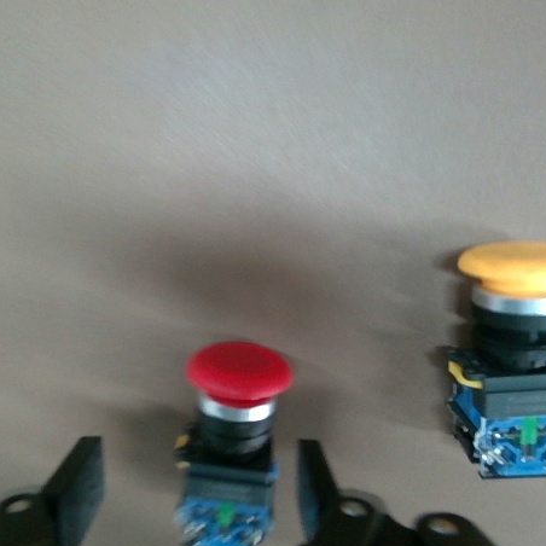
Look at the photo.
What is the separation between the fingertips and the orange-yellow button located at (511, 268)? 12.2 cm
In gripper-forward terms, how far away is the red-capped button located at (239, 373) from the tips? 0.9 cm
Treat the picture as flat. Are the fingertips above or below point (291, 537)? above
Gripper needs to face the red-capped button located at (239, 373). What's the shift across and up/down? right: 1.3 cm, then up: 2.9 cm
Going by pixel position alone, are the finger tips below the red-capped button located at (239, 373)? yes
